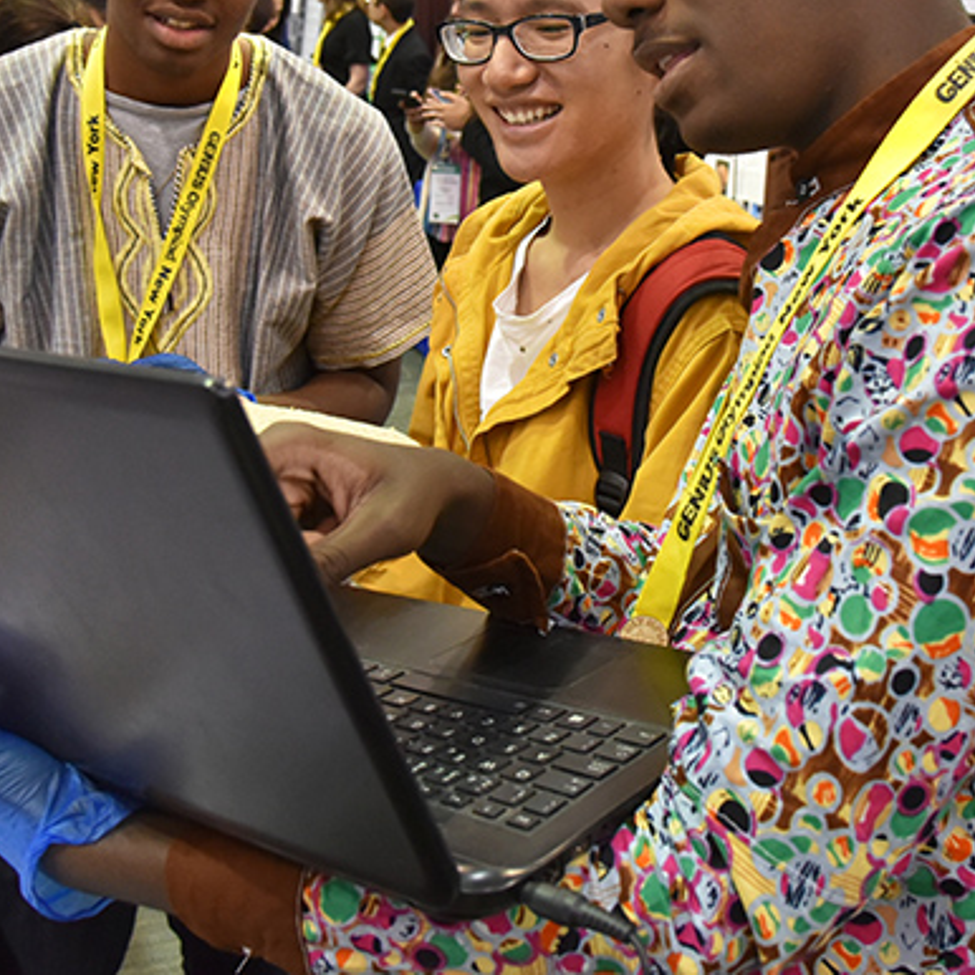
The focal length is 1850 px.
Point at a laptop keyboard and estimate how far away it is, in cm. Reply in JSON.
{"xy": [501, 746], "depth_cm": 96.8}
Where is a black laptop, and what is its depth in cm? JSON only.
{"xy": [185, 607], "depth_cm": 81.1}
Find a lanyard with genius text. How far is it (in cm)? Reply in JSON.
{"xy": [779, 324], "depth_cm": 97.2}
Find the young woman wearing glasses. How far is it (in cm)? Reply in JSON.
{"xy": [564, 223], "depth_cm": 168.7}
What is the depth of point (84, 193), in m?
1.622
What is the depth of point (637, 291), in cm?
148.1
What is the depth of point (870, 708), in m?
0.811
